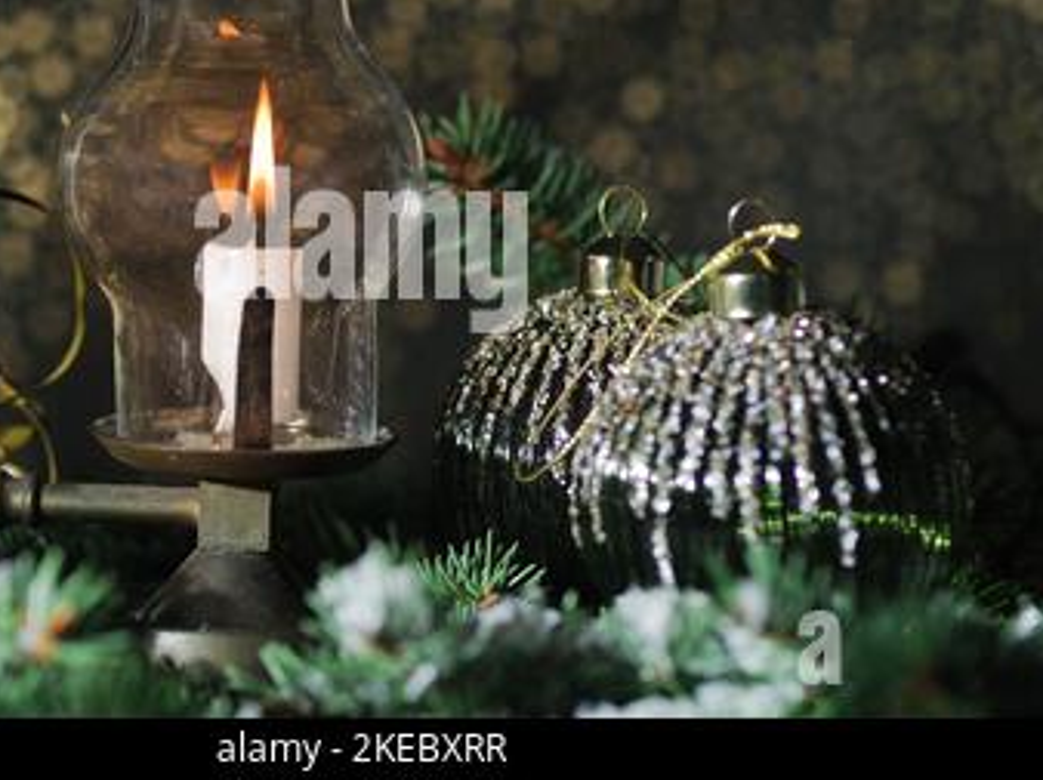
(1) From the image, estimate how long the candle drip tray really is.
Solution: 56 millimetres
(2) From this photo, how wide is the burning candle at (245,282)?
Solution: 20 millimetres
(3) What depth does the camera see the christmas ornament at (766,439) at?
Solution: 612 millimetres
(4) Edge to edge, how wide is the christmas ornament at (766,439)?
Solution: 77 millimetres
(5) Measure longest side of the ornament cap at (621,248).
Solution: 23 millimetres
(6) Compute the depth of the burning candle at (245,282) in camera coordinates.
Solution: 618 millimetres
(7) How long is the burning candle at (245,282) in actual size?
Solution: 73 millimetres
